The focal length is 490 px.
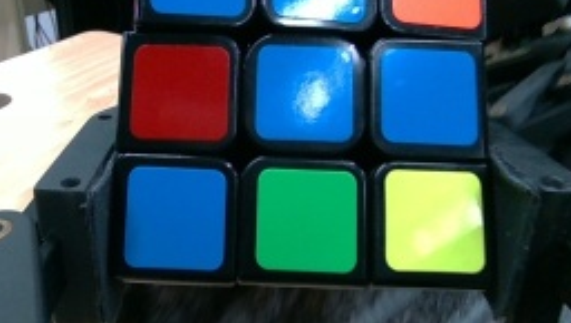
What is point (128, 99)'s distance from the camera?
7.9 cm

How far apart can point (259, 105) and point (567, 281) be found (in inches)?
2.11

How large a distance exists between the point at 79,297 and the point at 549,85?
0.144 metres

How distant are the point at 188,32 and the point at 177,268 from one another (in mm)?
40

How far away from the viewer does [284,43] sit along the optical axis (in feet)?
0.267

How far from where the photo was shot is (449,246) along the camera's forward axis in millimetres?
84

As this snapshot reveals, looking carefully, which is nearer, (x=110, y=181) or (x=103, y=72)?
(x=110, y=181)

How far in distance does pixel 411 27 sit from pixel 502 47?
144 millimetres

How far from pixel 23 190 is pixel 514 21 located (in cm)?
33.5

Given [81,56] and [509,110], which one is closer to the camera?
[509,110]

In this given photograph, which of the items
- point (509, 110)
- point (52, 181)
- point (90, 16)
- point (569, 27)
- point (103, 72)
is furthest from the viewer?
point (90, 16)

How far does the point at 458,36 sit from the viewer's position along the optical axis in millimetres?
87

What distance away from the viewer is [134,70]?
79 millimetres

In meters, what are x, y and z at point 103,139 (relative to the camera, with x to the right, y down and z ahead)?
(-0.034, -0.004, 0.088)

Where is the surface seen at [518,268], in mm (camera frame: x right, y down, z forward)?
(35, 16, 79)

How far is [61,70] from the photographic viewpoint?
54.7cm

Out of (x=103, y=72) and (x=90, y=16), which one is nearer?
(x=103, y=72)

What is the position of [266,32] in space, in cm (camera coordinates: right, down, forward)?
(-0.3, -2.2, 8.3)

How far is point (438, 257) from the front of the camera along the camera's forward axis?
8.4cm

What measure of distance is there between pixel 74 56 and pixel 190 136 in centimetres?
57.9

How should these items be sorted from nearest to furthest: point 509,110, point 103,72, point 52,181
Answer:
point 52,181, point 509,110, point 103,72

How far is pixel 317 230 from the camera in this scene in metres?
0.082

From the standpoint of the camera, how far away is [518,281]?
8.0 centimetres
